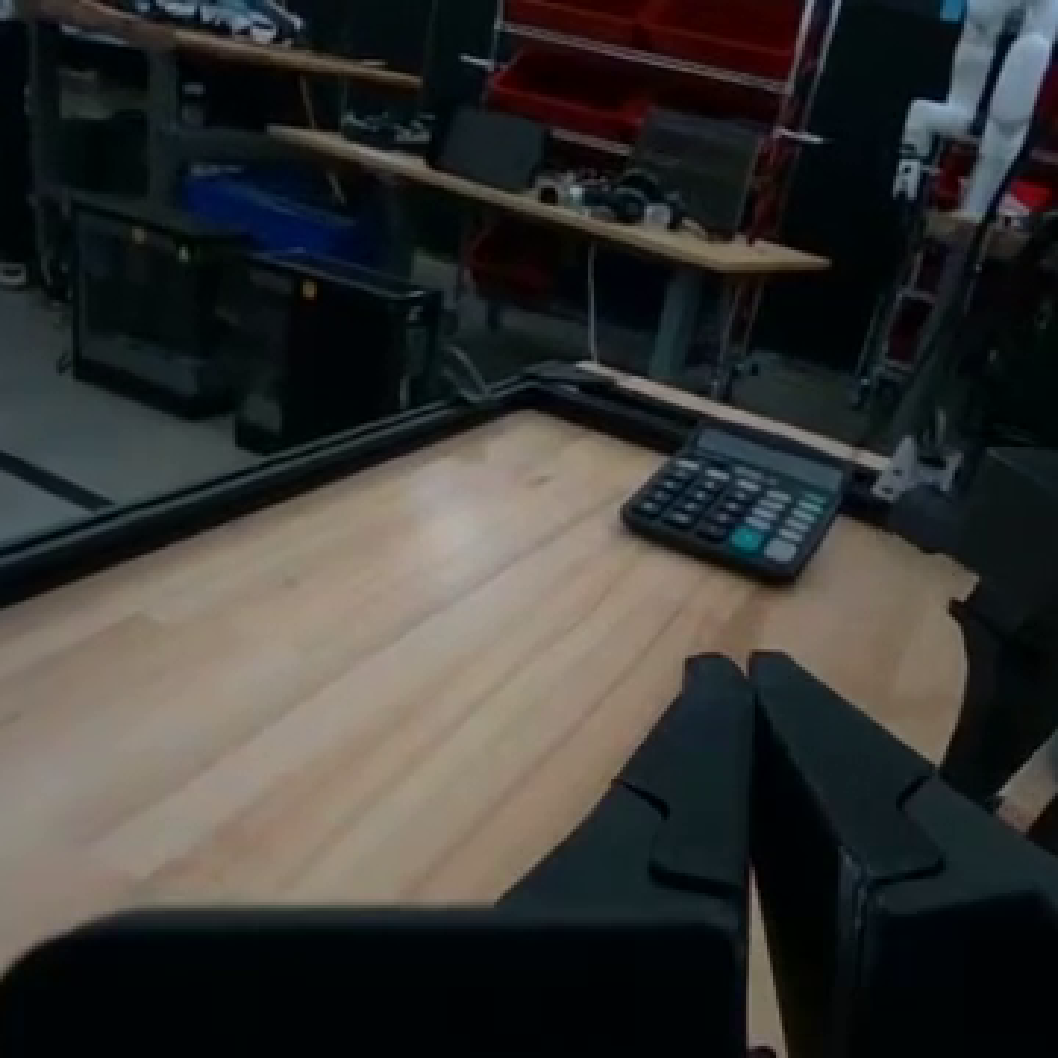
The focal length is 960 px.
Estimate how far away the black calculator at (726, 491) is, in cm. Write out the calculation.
True size ~ 11.3 cm
Edges: (665, 467), (823, 531)
Apparent size = sqrt((823 - 665)**2 + (531 - 467)**2) = 170 px
Depth = focal length * true size / apparent size = 960 * 11.3 / 170 = 63.8 cm
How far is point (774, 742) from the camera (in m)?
0.082
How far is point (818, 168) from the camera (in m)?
3.410
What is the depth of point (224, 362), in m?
2.826
